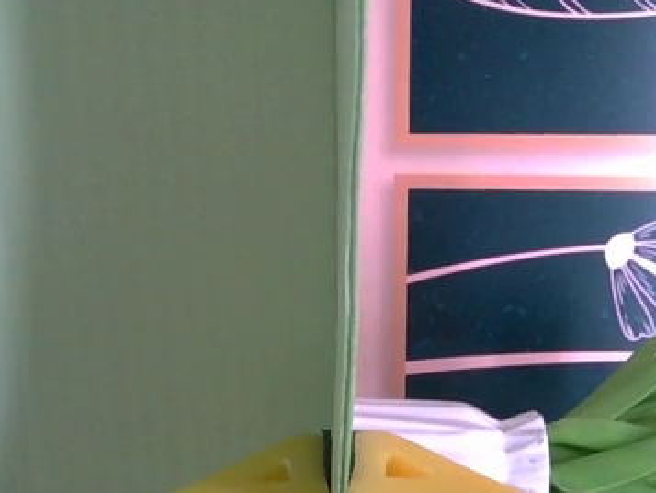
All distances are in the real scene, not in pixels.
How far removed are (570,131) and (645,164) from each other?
63 millimetres

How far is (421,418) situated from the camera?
1.255 ft

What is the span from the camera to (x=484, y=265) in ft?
1.893

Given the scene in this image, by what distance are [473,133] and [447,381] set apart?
0.198 meters

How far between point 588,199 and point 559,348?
11.9 centimetres

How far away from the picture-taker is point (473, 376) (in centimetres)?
58.5

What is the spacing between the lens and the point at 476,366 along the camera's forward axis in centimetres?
58.4

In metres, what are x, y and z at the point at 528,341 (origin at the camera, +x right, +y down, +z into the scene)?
(0.158, 0.074, 0.579)

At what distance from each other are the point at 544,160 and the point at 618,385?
0.226 metres

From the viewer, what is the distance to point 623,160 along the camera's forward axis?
0.560 m

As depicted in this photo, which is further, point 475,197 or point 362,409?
point 475,197

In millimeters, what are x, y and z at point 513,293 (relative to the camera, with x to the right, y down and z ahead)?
(146, 36, 577)

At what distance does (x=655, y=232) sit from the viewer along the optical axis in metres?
0.562

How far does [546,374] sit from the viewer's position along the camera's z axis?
57.9cm

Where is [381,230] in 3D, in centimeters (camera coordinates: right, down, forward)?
(4.2, -1.3, 58.1)

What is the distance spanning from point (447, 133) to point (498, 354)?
179mm

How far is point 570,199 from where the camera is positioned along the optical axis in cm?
56.7

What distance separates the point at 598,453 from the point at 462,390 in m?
0.219

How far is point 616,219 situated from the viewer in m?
0.564
